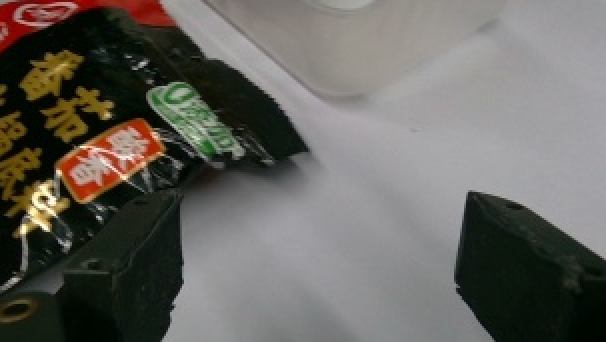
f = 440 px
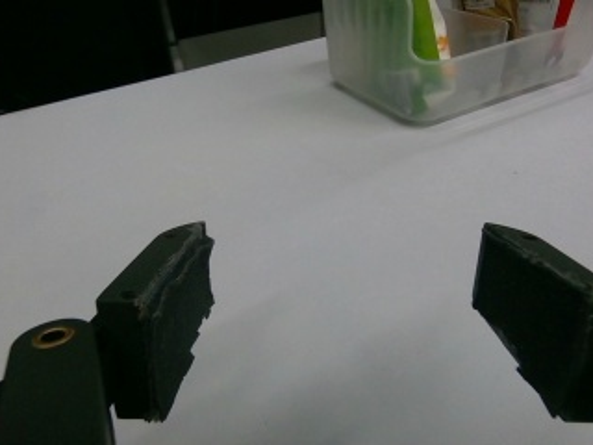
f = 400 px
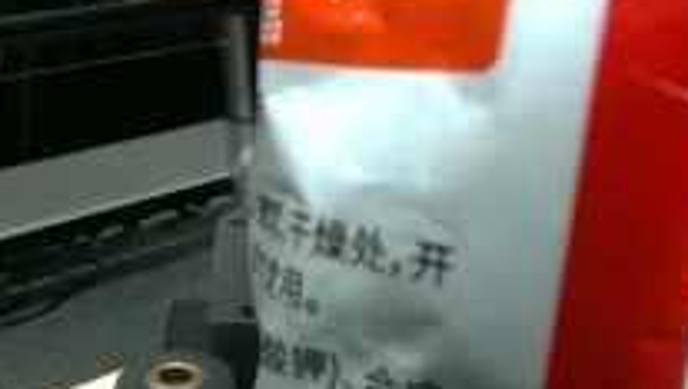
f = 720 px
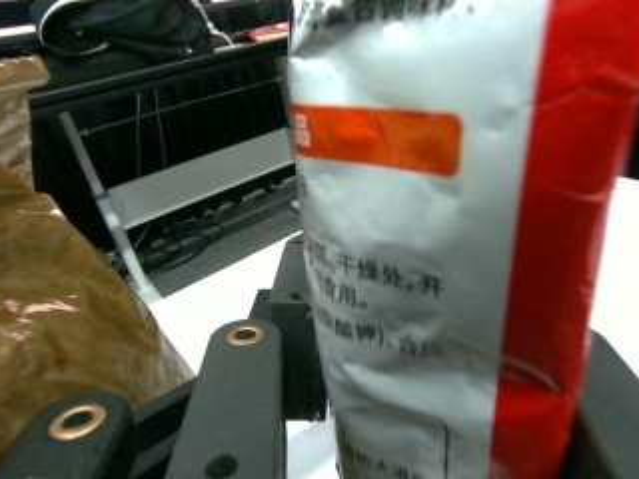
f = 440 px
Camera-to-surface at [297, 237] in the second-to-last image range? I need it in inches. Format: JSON {"value_in": 2.7}
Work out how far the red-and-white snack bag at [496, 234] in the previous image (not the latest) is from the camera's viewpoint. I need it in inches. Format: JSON {"value_in": 2.3}
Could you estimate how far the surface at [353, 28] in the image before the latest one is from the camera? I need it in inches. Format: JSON {"value_in": 2.6}
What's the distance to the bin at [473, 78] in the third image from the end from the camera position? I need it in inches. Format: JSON {"value_in": 11.5}
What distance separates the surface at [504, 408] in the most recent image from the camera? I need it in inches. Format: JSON {"value_in": 2.3}
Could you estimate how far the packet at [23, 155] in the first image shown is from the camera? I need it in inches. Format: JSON {"value_in": 5.5}
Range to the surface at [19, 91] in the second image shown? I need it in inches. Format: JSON {"value_in": 56.1}
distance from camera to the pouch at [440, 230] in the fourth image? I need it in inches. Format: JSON {"value_in": 2.1}
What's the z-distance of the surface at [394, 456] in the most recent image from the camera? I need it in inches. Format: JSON {"value_in": 2.7}
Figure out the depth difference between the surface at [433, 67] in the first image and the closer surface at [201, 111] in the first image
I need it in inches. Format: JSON {"value_in": 2.7}
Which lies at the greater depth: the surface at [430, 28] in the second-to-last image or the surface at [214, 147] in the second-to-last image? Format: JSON {"value": "surface at [214, 147] in the second-to-last image"}
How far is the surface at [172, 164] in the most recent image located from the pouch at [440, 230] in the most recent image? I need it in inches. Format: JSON {"value_in": 68.0}
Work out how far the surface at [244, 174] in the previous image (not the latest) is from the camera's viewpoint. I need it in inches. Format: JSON {"value_in": 69.8}
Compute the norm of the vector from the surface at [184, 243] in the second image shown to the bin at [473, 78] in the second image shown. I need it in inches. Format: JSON {"value_in": 11.1}
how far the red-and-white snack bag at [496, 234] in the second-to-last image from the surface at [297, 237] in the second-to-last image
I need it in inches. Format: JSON {"value_in": 0.7}
